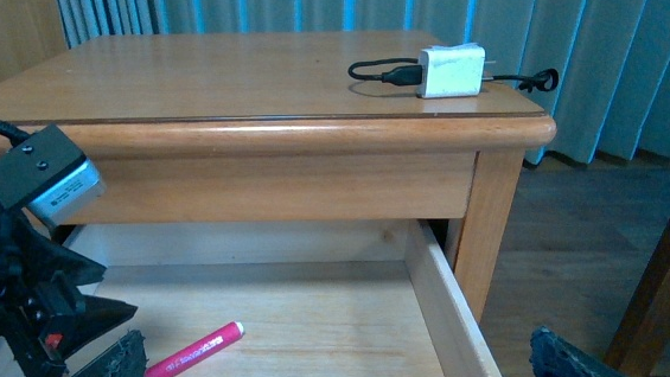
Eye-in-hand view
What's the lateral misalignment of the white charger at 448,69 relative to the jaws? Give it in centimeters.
right by 11.7
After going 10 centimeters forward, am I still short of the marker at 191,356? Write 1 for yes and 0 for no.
1
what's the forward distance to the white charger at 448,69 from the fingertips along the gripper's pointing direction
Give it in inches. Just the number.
12.6
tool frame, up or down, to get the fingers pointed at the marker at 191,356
down
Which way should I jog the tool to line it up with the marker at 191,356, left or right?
left
